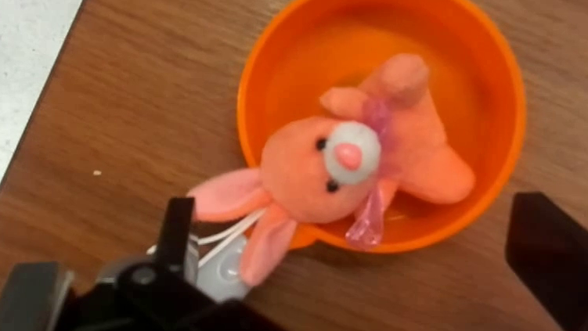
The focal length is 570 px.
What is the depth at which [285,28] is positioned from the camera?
19.2 cm

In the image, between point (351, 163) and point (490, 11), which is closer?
point (351, 163)

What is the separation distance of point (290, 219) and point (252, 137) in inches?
1.23

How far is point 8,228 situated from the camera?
0.704ft

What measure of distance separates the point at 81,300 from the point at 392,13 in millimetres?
141

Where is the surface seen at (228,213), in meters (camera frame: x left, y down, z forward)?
(0.021, 0.015, 0.180)

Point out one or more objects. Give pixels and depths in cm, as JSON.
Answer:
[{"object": "shallow orange bowl", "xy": [317, 49], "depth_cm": 21.0}, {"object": "pale tag", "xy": [224, 272], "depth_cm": 18.1}, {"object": "pink plush rabbit", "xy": [303, 174], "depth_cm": 17.2}]

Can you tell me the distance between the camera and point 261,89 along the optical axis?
0.196m

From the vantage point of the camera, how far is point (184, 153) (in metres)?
0.217

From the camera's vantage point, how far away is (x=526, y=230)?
0.517 ft

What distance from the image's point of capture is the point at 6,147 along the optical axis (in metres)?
0.980

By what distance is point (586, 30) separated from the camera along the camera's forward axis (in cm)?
21.6

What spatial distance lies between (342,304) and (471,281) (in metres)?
0.047

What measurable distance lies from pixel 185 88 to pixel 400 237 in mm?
97

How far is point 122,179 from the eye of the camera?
216 millimetres

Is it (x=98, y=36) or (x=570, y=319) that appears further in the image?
(x=98, y=36)

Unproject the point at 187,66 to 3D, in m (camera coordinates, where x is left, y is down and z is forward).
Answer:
(0.041, -0.038, 0.218)
